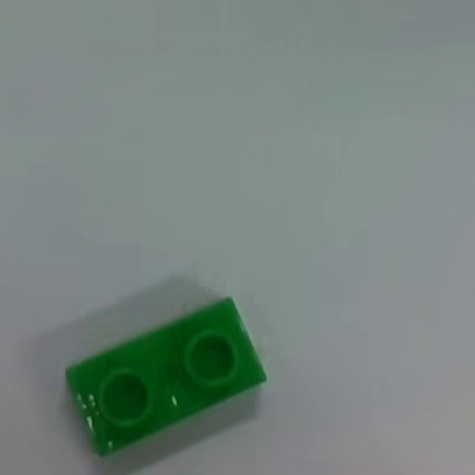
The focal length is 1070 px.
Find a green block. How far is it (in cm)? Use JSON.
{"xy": [196, 362], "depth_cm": 18.5}
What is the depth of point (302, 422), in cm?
19.1
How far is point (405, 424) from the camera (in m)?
0.192
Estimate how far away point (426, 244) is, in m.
0.198
